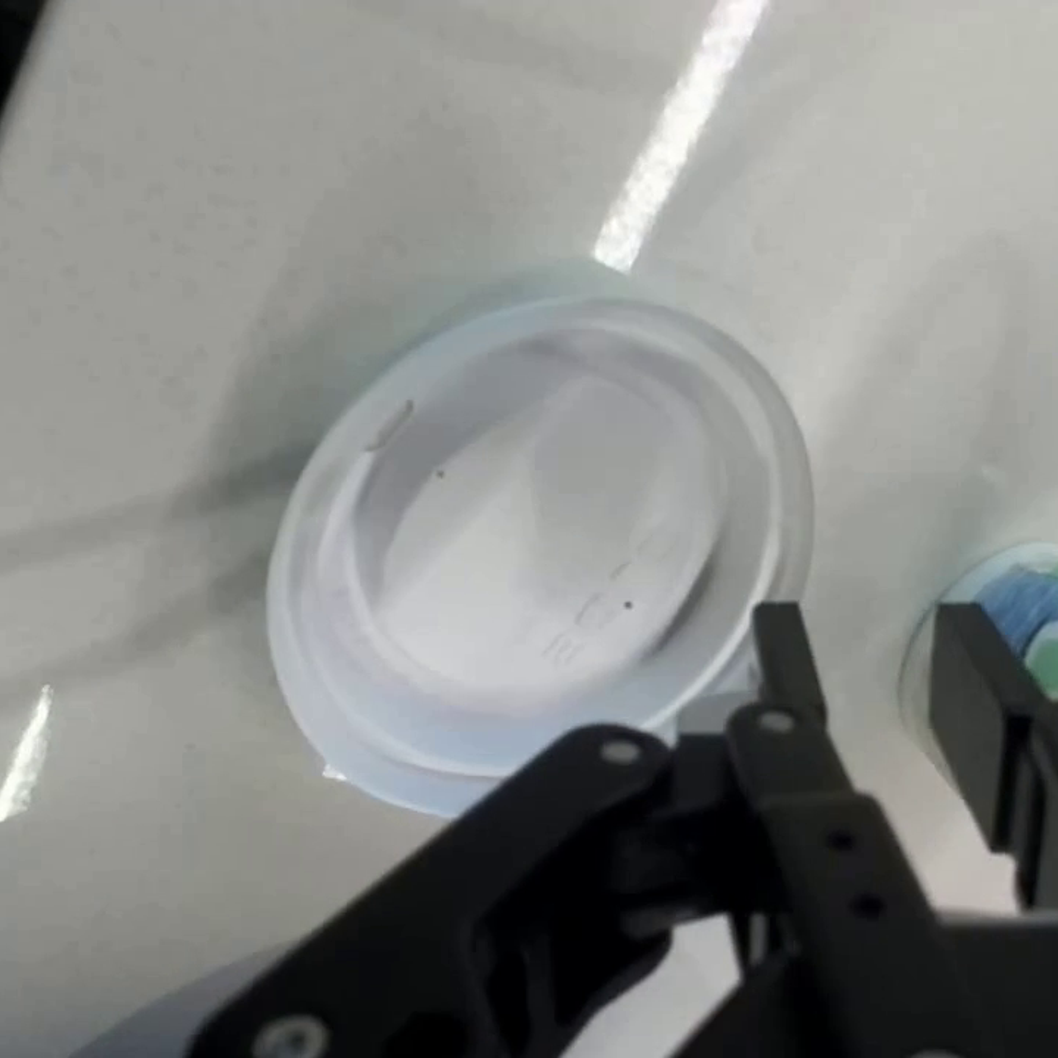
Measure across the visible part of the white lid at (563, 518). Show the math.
Physical span ≈ 10.2 cm
Endpoints: (268, 646), (793, 420)
Span in the image = √((793 − 268)² + (646 − 420)²) = 572 px
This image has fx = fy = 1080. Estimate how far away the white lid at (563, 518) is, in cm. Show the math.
Distance = focal length × physical span / span in the image = 1080 × 10.2 / 572 = 19.3 cm
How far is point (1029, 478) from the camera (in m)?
0.24
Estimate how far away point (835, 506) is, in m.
0.22
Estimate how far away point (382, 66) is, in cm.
14.9
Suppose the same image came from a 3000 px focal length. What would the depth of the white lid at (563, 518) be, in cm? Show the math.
Distance = focal length × physical span / span in the image = 3000 × 10.2 / 572 = 53.5 cm
